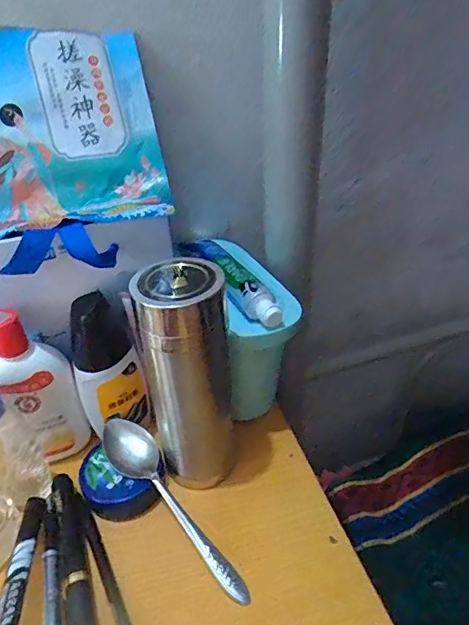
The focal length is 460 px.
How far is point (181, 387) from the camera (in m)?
0.325
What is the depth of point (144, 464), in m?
0.348
